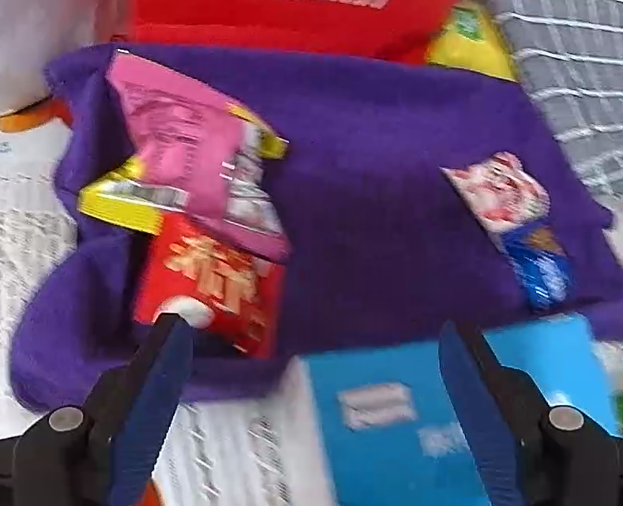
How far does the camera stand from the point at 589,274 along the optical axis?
0.964 feet

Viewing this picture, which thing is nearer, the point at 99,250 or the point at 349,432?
the point at 349,432

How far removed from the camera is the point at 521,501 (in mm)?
66

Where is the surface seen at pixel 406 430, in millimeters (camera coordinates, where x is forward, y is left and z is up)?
(169, -34, -66)

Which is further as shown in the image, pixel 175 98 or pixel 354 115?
pixel 354 115

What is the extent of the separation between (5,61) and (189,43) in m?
0.118

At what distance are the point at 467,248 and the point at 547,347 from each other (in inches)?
4.09

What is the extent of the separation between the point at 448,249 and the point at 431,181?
0.176ft

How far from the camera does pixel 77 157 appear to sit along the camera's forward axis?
0.219 meters

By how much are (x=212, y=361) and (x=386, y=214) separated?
151mm

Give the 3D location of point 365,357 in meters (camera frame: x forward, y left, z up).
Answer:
(0.183, -0.021, -0.040)

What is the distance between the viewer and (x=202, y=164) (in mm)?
209

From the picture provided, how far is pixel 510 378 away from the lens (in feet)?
0.289

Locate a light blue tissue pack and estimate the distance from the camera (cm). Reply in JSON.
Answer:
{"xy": [402, 448], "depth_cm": 16.5}

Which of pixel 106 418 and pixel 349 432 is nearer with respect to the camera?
pixel 106 418

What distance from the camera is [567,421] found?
73 mm

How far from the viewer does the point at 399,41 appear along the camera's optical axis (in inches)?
12.64

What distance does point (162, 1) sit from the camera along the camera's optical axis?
250 millimetres
